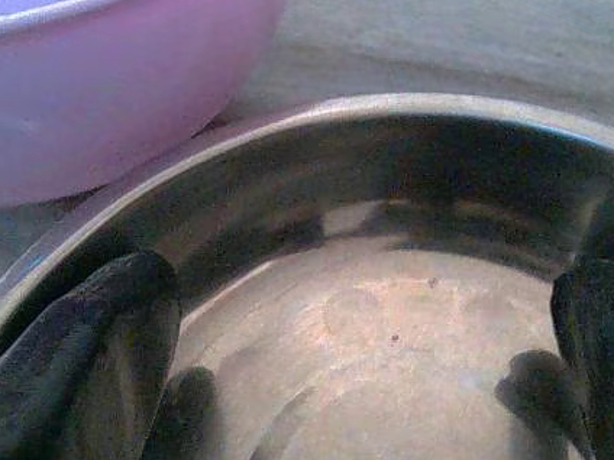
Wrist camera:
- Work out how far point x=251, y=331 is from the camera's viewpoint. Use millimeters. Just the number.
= 114
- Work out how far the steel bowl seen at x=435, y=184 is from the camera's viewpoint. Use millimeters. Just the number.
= 115
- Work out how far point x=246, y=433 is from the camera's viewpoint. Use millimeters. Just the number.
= 102
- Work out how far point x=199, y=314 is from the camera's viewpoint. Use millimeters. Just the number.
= 115
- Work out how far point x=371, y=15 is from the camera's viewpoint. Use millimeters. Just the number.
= 188
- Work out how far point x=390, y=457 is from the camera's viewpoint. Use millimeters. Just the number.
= 97
